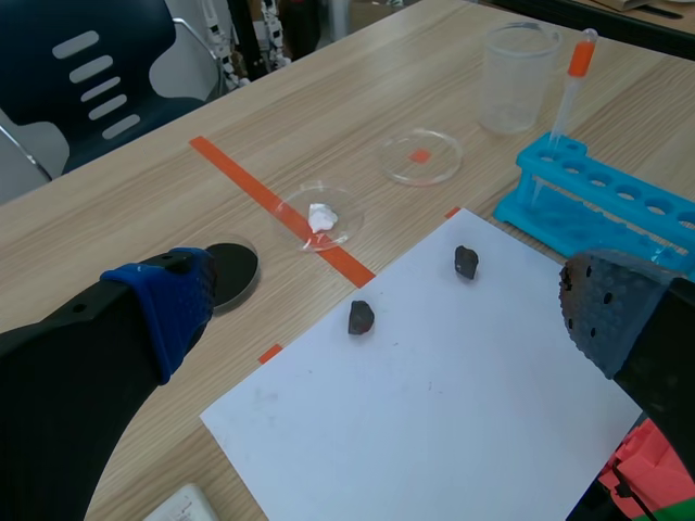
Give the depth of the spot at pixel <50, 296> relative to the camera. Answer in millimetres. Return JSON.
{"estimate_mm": 392}

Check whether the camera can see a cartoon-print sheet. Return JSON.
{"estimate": false}

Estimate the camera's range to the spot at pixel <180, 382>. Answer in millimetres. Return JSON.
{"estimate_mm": 326}

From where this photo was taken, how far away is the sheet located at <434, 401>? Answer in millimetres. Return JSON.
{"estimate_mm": 300}

